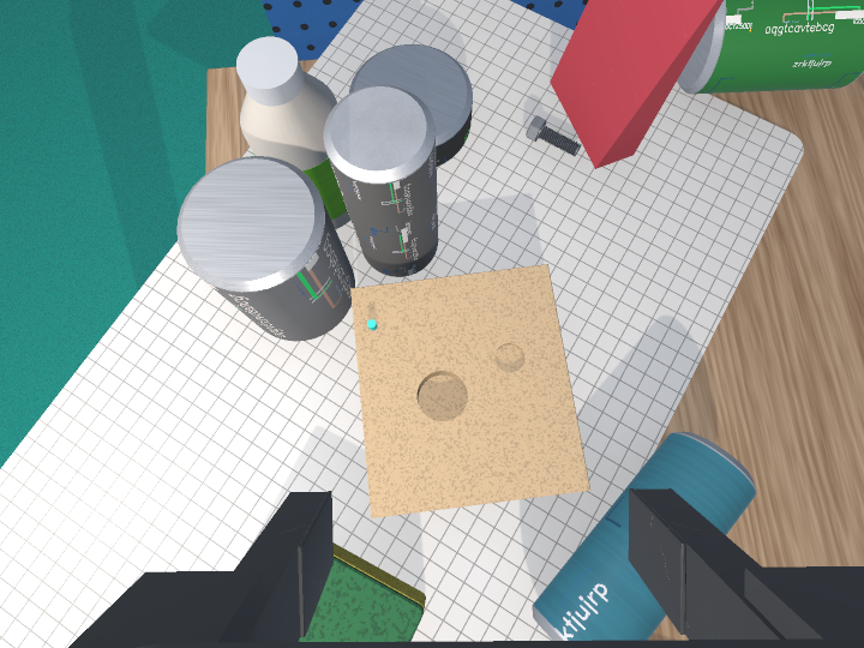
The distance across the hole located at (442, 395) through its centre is 2.9 cm.
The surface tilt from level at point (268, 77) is 0 deg.
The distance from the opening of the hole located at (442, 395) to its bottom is 1.4 cm.
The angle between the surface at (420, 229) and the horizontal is 90 deg.
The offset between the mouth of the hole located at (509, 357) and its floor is 0.4 cm.
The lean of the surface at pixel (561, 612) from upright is 45 deg.
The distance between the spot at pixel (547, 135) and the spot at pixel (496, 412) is 20.4 cm.
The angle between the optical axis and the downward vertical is 15 deg.
